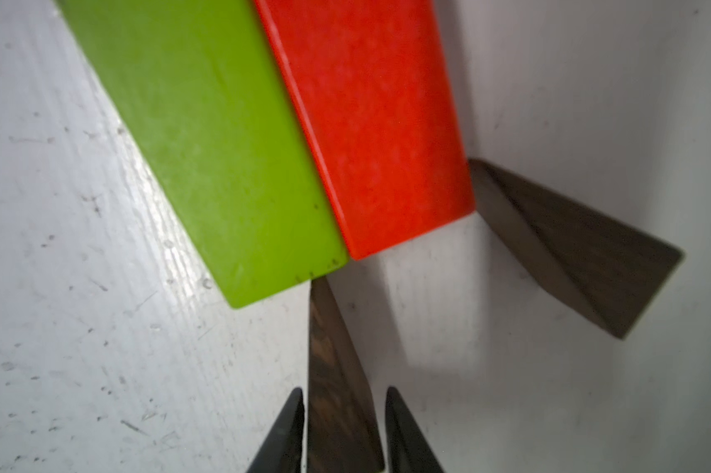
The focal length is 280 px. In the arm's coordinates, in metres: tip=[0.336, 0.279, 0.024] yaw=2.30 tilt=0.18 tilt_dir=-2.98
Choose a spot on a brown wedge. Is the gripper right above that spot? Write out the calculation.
Brown wedge: pixel (337, 385)
Going straight down, the gripper lands at: (346, 402)
Offset right in the image ≈ -0.004 m
Offset up in the image ≈ 0.022 m
Image right, in the arm's axes = (cos(yaw), sin(yaw)) = (cos(2.30), sin(2.30)) = (-0.666, 0.746)
Image up, in the arm's axes = (-sin(yaw), cos(yaw)) = (-0.746, -0.666)
Move = offset right × image right + offset up × image up = -0.004 × (-0.666, 0.746) + 0.022 × (-0.746, -0.666) = (-0.014, -0.018) m
New position = tip + move = (0.336, 0.279) + (-0.014, -0.018) = (0.322, 0.261) m
Distance to move = √((-0.014)² + (-0.018)²) = 0.023 m
Lined up (within 0.02 m)? 0.023 ≥ 0.02, so no
